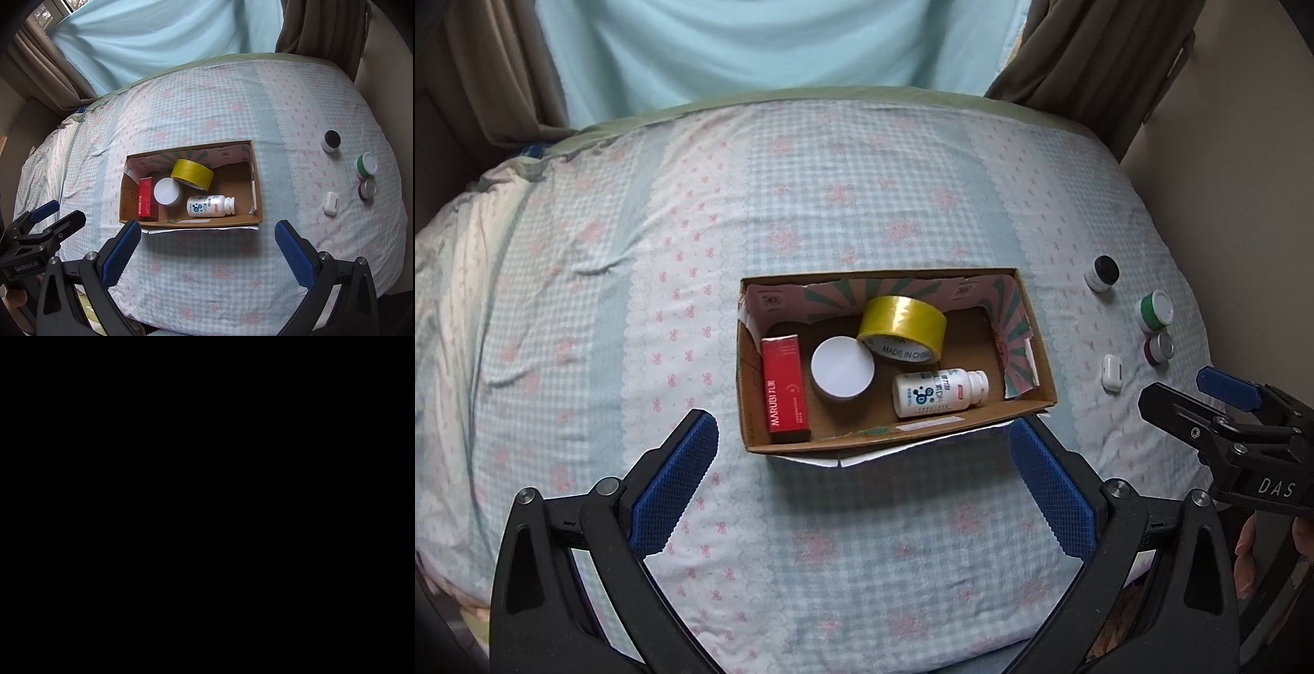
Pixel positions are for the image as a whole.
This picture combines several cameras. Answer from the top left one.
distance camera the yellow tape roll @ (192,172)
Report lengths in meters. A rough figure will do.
The camera is 0.33 meters from the yellow tape roll @ (192,172).
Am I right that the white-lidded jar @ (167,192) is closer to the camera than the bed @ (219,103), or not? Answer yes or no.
yes
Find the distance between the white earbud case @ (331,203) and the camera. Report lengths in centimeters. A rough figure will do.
The white earbud case @ (331,203) sits about 30 centimeters away.
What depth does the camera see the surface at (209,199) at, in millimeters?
It's roughly 347 millimeters from the lens.
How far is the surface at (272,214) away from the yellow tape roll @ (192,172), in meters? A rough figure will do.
It's about 0.21 meters.
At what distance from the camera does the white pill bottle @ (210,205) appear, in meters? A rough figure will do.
Its depth is about 0.34 meters.
